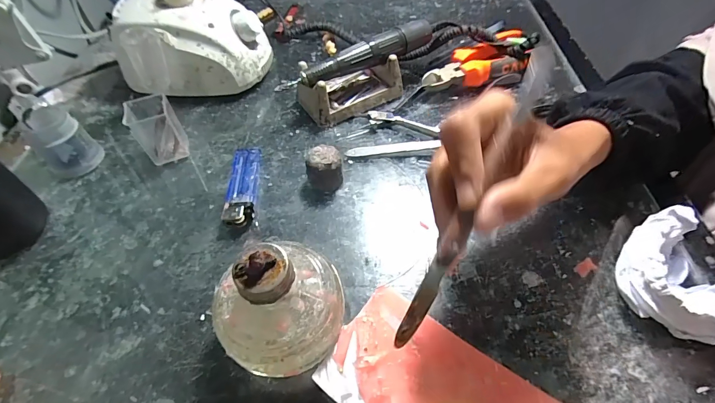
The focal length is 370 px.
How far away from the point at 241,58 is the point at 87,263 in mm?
235

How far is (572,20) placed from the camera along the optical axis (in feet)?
3.03

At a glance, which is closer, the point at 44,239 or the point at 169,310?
the point at 169,310

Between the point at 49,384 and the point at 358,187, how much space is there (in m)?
0.25

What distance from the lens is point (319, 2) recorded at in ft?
1.77

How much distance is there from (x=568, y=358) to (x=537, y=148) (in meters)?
0.13

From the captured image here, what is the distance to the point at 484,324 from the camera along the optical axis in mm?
240

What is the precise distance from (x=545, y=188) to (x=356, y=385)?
14.9 centimetres

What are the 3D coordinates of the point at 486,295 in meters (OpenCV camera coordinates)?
(0.089, 0.065, 0.254)

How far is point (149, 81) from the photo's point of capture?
361mm

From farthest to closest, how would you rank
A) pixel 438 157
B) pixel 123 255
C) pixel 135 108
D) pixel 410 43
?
pixel 410 43 > pixel 135 108 > pixel 123 255 > pixel 438 157

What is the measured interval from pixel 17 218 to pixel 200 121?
16.9cm

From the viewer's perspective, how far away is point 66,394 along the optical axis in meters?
0.22

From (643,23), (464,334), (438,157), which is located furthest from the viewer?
(643,23)

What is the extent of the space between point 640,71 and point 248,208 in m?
0.35

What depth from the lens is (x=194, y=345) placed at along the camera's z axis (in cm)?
24.0

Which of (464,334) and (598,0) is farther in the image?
(598,0)

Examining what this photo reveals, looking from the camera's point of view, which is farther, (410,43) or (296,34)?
(296,34)

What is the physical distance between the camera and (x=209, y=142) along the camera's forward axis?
0.36 m

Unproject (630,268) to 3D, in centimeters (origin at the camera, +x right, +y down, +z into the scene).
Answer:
(17.8, 4.4, 24.0)

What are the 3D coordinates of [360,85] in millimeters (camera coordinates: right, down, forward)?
(4, -124, 393)

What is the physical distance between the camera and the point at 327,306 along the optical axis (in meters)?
0.21

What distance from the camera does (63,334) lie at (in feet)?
0.81
